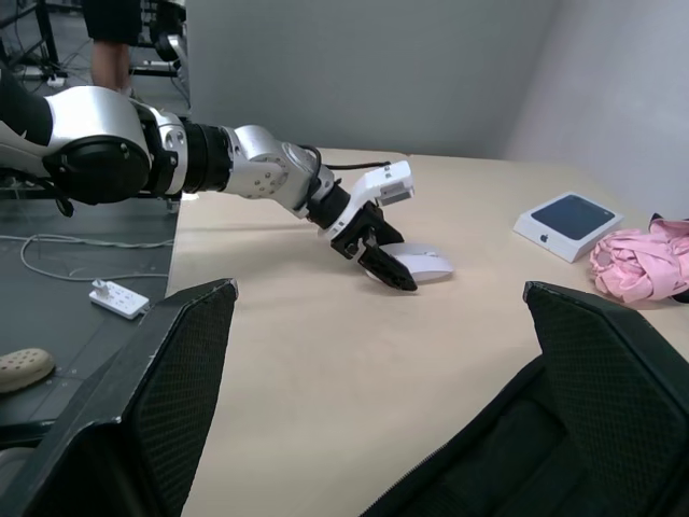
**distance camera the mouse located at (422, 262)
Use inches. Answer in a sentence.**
In camera coordinates, the mouse located at (422, 262) has a depth of 19.3 inches.

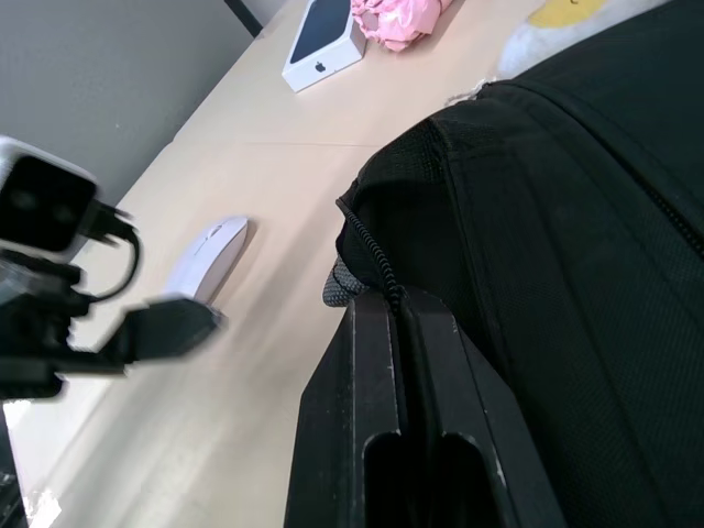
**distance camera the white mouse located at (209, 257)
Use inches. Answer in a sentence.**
In camera coordinates, the white mouse located at (209, 257) has a depth of 14.4 inches.

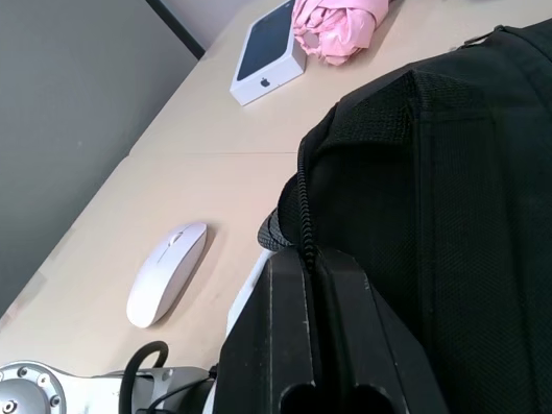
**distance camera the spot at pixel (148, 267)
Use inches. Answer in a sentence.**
In camera coordinates, the spot at pixel (148, 267) has a depth of 15.1 inches.

